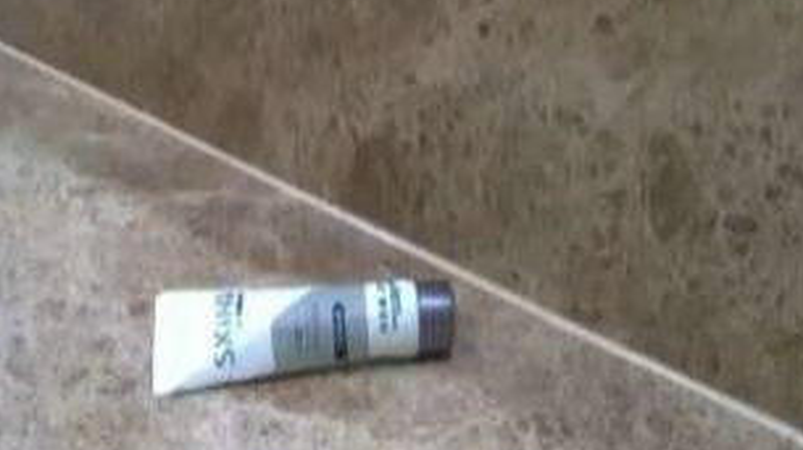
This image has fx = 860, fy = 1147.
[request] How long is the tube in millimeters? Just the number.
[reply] 115
